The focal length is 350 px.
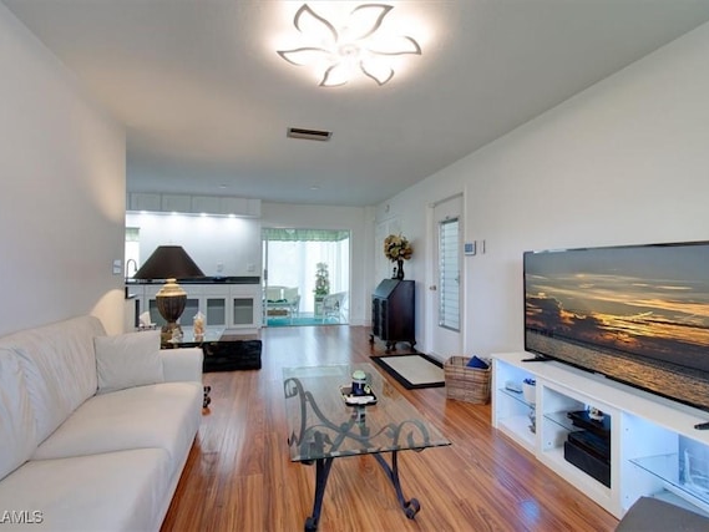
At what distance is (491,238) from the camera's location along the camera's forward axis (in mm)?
3392

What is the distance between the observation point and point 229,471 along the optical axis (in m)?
2.07

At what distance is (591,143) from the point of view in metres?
2.34

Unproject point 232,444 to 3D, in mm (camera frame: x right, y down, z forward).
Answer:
(-823, 1202, 2386)

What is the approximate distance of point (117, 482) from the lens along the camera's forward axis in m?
1.21

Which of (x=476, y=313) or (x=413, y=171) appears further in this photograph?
(x=413, y=171)

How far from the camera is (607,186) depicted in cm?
222

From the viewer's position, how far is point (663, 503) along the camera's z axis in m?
1.23

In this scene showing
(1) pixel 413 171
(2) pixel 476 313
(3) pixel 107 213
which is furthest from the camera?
(1) pixel 413 171

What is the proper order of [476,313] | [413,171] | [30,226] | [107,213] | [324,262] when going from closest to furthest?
[30,226]
[107,213]
[476,313]
[413,171]
[324,262]

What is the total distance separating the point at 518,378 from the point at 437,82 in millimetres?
2257

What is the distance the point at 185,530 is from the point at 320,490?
0.64 meters

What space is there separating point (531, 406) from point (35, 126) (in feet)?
11.9

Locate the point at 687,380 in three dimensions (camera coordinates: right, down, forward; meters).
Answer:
(1.53, 0.53, 1.62)

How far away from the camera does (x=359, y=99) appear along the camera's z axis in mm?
2523

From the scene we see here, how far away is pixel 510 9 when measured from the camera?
163cm

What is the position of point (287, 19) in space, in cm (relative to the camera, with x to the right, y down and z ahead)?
(-32, -118, 170)

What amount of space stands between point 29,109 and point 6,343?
123 centimetres

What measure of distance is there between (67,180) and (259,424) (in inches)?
83.3

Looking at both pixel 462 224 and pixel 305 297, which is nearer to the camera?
pixel 462 224

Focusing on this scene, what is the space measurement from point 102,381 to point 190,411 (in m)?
0.62

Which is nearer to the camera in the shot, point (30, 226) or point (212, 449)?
point (30, 226)

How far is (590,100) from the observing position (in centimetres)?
234
